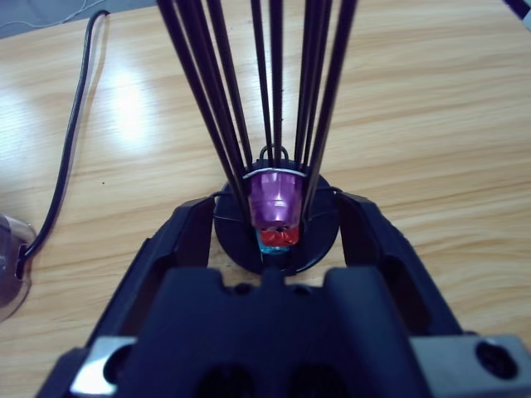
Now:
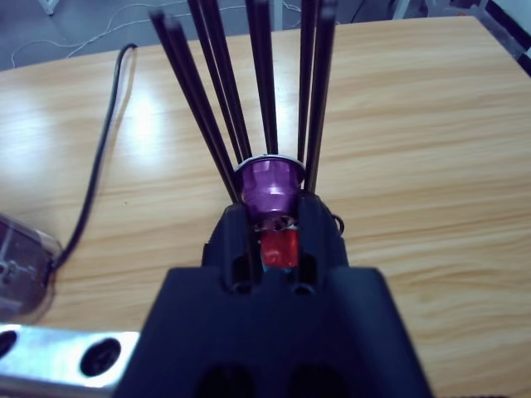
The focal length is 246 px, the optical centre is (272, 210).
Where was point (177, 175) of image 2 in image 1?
[159, 150]
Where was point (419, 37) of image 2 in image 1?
out of view
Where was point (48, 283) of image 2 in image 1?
[23, 272]
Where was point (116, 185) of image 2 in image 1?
[91, 164]
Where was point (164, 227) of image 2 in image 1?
[147, 208]
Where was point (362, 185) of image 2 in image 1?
[362, 154]
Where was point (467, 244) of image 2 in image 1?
[476, 212]
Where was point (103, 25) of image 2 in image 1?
[79, 3]
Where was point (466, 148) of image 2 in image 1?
[472, 112]
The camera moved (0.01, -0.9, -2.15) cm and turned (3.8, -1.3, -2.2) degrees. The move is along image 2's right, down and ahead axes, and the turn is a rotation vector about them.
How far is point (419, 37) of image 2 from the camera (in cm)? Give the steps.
Match in image 1: out of view, so can't triangulate
Depth ≈ 39.0 cm
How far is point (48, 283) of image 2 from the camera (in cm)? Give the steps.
Match in image 1: (23, 272)
Lens distortion: too large to triangulate
Depth ≈ 22.3 cm
